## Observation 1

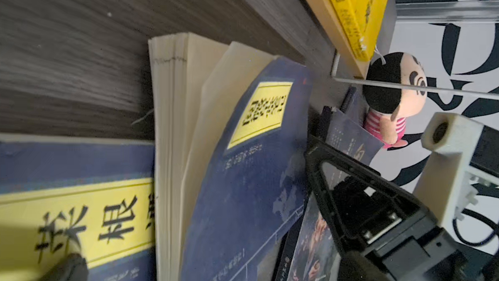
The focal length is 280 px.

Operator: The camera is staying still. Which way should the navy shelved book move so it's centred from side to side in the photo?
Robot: right
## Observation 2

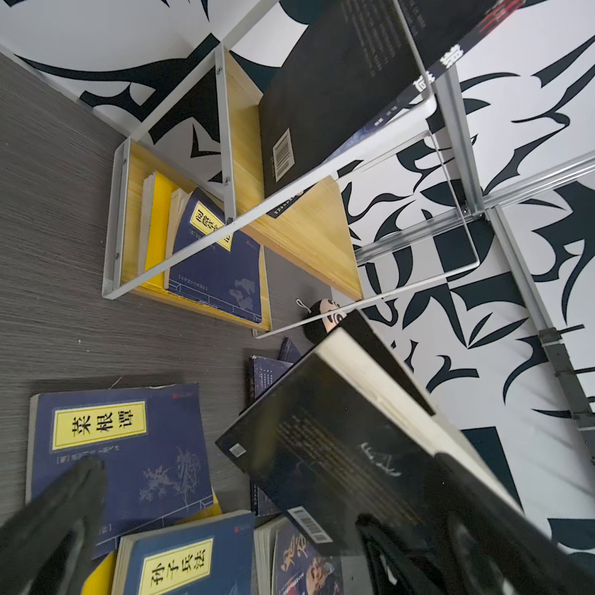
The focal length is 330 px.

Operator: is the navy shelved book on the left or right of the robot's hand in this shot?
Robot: left
